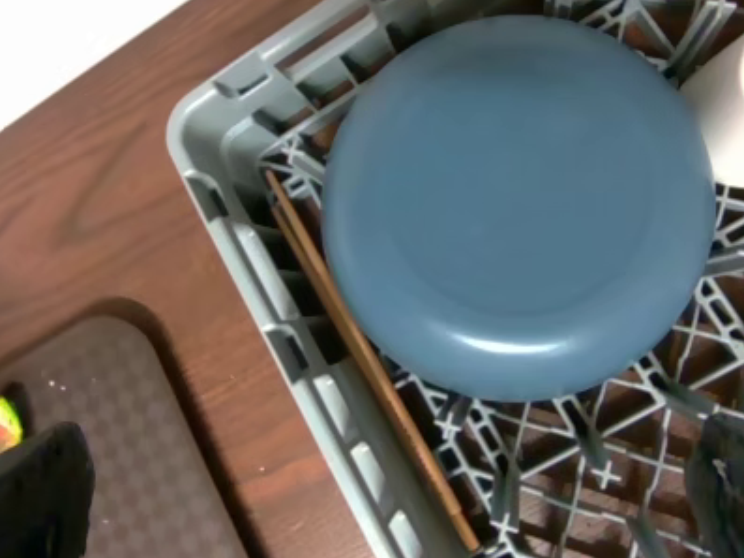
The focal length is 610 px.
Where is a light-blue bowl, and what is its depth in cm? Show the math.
Pixel: (521, 193)
Edges: (325, 208), (713, 208)
Apparent span = 713 - 325 = 388 px
Actual span ≈ 17.7 cm
Distance = focal length * actual span / apparent span = 610 * 17.7 / 388 = 27.8 cm
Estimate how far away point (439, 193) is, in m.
0.279
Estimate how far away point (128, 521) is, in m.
0.417
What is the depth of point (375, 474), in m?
0.307
